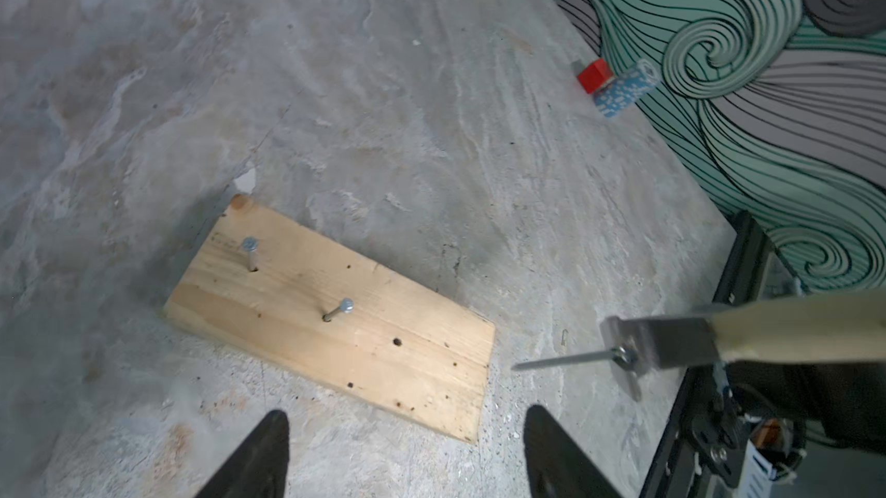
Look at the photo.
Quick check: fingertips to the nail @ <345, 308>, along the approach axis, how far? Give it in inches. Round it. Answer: 3 in
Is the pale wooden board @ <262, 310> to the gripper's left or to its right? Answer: left
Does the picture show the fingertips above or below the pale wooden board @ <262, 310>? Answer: below
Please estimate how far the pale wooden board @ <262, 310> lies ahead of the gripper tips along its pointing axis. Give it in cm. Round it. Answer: 10 cm
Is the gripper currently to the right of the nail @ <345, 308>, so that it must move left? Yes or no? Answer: yes
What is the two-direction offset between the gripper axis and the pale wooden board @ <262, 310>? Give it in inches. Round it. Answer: left by 3 in / down by 2 in
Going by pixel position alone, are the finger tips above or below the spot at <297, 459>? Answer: above
